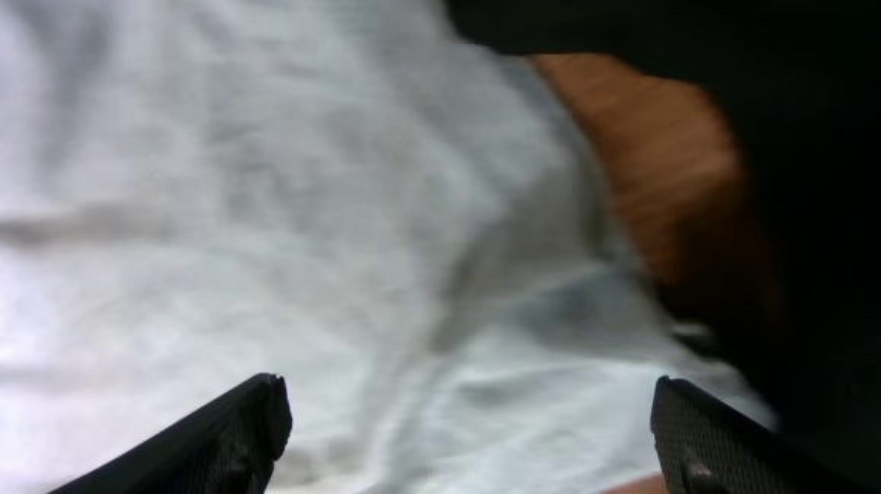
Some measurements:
Based on this wrist cam shot, is the grey garment at (297, 204) left of where the TCP is now? (yes/no)
yes
From the camera, how far is the grey garment at (297, 204)? Roughly is fine. Don't use digits.
one hundred eighteen millimetres
Is the gripper more to the left than the black garment at (811, 32) is? (yes/no)
yes
